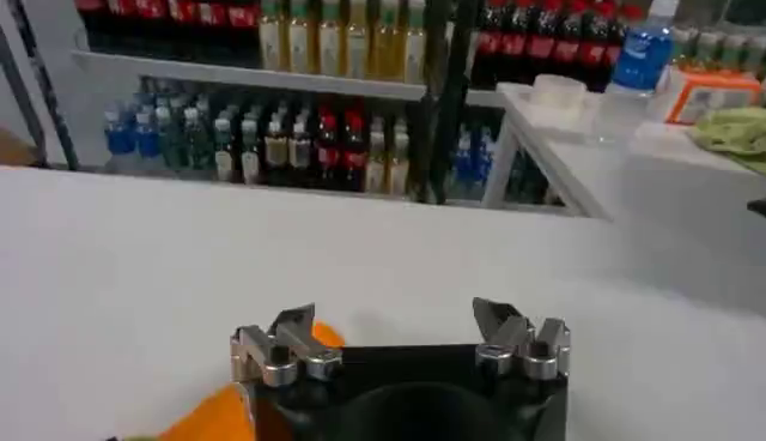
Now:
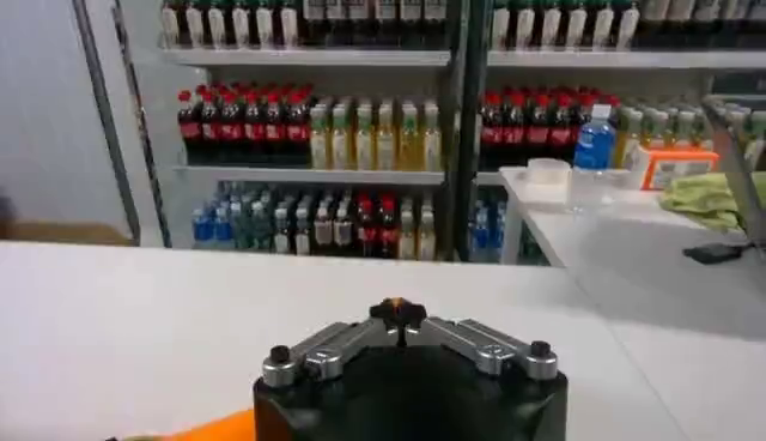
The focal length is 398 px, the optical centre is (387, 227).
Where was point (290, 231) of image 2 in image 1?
[234, 148]
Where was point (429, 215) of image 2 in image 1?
[403, 137]
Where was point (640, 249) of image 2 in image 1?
[695, 199]
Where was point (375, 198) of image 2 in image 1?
[340, 113]
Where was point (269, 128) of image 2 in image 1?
[204, 8]
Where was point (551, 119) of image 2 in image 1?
[559, 27]
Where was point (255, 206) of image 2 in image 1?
[189, 114]
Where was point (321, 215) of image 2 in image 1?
[273, 130]
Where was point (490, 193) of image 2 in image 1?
[471, 116]
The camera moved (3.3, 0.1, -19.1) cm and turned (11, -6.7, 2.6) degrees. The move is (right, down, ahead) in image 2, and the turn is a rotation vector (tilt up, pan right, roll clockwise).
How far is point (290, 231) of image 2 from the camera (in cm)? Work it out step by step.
Same point in image 1: (234, 148)
Lens distortion: small
Corrected for the turn = (234, 148) rotated by (-11, 6.7, -2.6) degrees = (286, 233)
Shift in x = 286 − 290 = -4 px, too small to triangulate
Estimated depth ≈ 139.8 cm
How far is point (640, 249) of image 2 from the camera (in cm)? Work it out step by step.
Same point in image 1: (695, 199)
Lens distortion: small
Corrected for the turn = (695, 199) rotated by (-11, 6.7, -2.6) degrees = (778, 260)
Shift in x = 778 − 640 = 138 px
Pixels from centre = 778 − 387 = 391 px
Depth = (focal length × move right − pixels from centre × move ahead) ÷ shift = (398 × 3.3 − 391 × (-19.1)) ÷ 138 = (1313.4 − (-7468.1)) ÷ 138 = 8781.5 ÷ 138 = 63.6 cm
